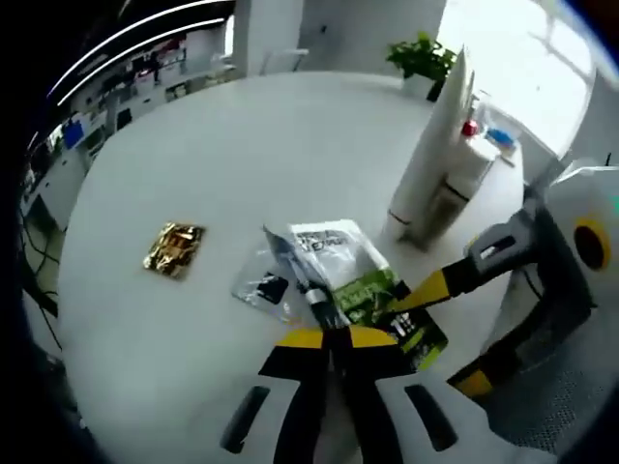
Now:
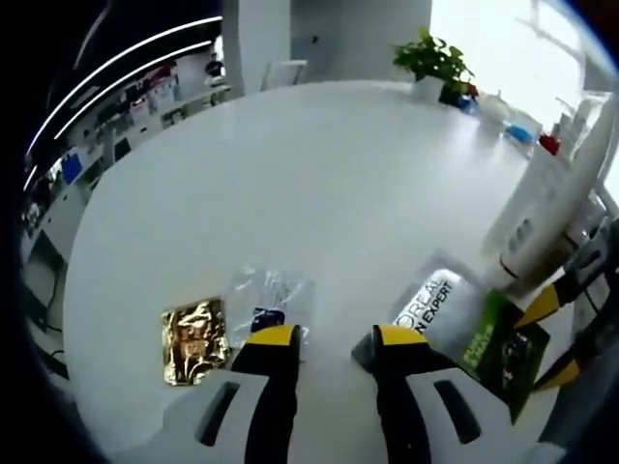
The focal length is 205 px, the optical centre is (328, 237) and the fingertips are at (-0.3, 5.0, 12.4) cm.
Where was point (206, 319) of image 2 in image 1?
[190, 237]
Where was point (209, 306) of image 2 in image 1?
[194, 230]
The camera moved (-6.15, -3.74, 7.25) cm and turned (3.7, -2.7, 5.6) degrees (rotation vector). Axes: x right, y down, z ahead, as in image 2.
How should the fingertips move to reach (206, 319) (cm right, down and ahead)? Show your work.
In image 1: (190, 237)
Lens distortion: too large to triangulate
Estimated depth ~ 12.3 cm
Right of the camera ~ -9.1 cm
Down from the camera ~ 6.1 cm
Offset = (right, down, depth) - fingertips = (-9.1, 6.1, 12.3) - (-0.3, 5.0, 12.4) = (-8.8, 1.1, -0.1) cm
Between the fingers? no
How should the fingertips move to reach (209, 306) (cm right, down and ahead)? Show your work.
In image 1: (194, 230)
Lens distortion: too large to triangulate
Estimated depth ~ 13.0 cm
Right of the camera ~ -9.1 cm
Down from the camera ~ 5.2 cm
Offset = (right, down, depth) - fingertips = (-9.1, 5.2, 13.0) - (-0.3, 5.0, 12.4) = (-8.8, 0.2, 0.6) cm
Between the fingers? no
